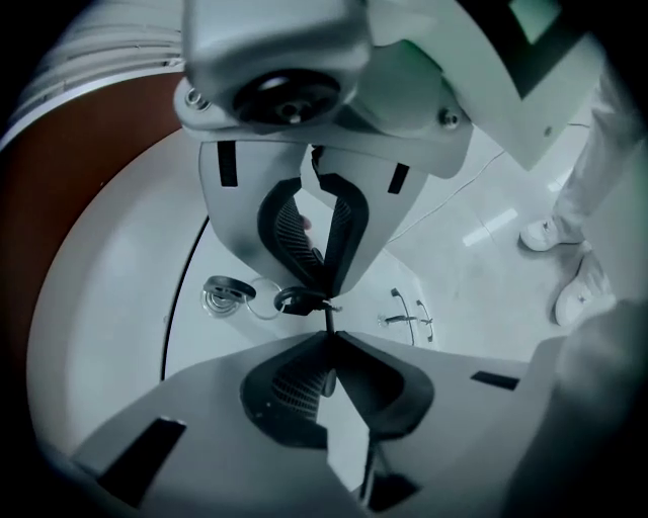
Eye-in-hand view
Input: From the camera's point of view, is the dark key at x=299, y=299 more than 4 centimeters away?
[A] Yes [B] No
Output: [A] Yes
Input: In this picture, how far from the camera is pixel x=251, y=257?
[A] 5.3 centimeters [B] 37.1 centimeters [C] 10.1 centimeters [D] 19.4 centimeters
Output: [C] 10.1 centimeters
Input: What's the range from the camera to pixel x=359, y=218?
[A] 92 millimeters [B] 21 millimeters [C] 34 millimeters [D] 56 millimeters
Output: [A] 92 millimeters
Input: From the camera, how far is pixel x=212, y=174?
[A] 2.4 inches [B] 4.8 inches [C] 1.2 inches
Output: [A] 2.4 inches
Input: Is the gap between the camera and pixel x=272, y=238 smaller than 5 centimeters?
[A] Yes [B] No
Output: [B] No
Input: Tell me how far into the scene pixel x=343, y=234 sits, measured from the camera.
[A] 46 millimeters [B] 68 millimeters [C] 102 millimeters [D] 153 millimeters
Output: [C] 102 millimeters
